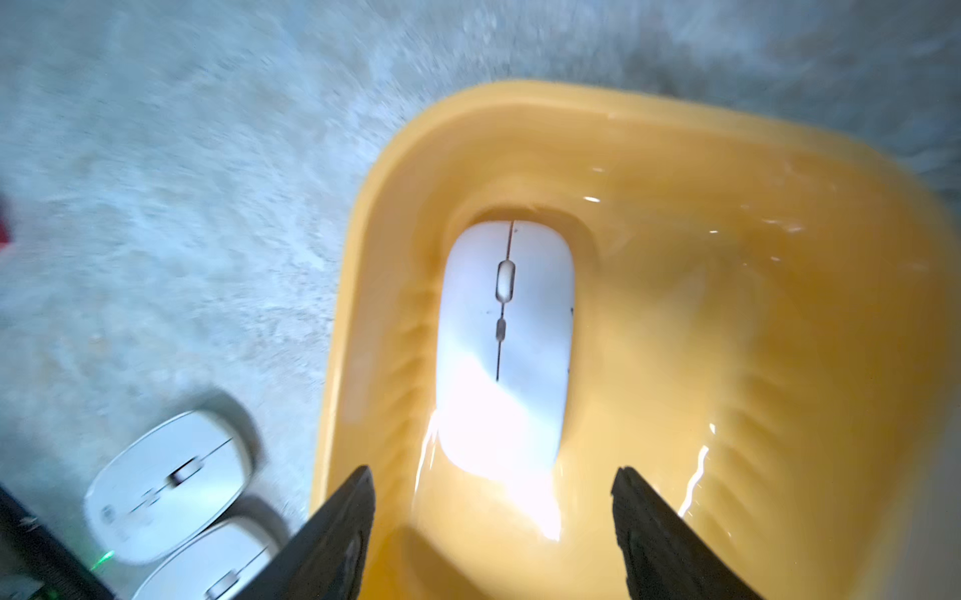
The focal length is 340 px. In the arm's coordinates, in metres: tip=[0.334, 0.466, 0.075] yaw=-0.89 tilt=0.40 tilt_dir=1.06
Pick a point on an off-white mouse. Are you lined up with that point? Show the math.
Off-white mouse: pixel (504, 338)
Spot straight below the gripper: (504, 418)
Offset right in the image ~ 0.000 m
Offset up in the image ~ 0.031 m
Image right, in the arm's axes = (cos(yaw), sin(yaw)) = (cos(-0.89), sin(-0.89)) = (0.629, -0.777)
Image up, in the arm's axes = (-sin(yaw), cos(yaw)) = (0.777, 0.629)
Move = offset right * image right + offset up * image up = 0.000 * (0.629, -0.777) + 0.031 * (0.777, 0.629) = (0.024, 0.019) m
Goal = tip + move = (0.334, 0.466) + (0.024, 0.019) = (0.358, 0.485) m
Distance to move = sqrt(0.024**2 + 0.019**2) = 0.031 m
Lined up (within 0.02 m)? 0.031 >= 0.02, so no
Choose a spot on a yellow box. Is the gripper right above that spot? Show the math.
Yellow box: pixel (364, 261)
Spot straight below the gripper: (504, 418)
Offset right in the image ~ -0.042 m
Offset up in the image ~ 0.060 m
Image right, in the arm's axes = (cos(yaw), sin(yaw)) = (cos(-0.89), sin(-0.89)) = (0.629, -0.777)
Image up, in the arm's axes = (-sin(yaw), cos(yaw)) = (0.777, 0.629)
Move = offset right * image right + offset up * image up = -0.042 * (0.629, -0.777) + 0.060 * (0.777, 0.629) = (0.020, 0.070) m
Goal = tip + move = (0.334, 0.466) + (0.020, 0.070) = (0.354, 0.536) m
Distance to move = sqrt(0.020**2 + 0.070**2) = 0.073 m
Lined up (within 0.02 m)? 0.073 >= 0.02, so no
